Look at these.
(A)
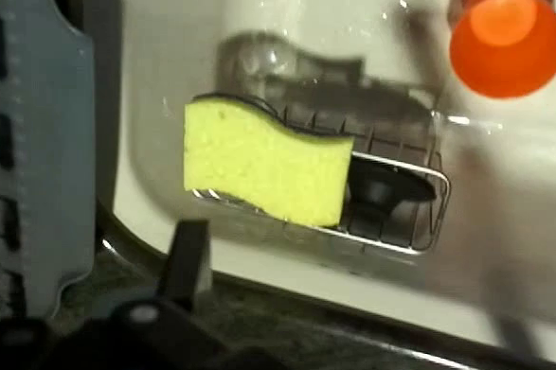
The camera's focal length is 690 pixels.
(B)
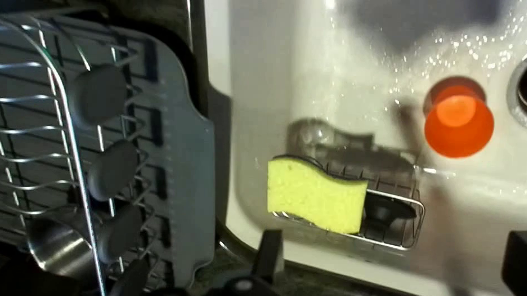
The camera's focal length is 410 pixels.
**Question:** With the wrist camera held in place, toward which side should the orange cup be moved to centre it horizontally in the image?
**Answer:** Left

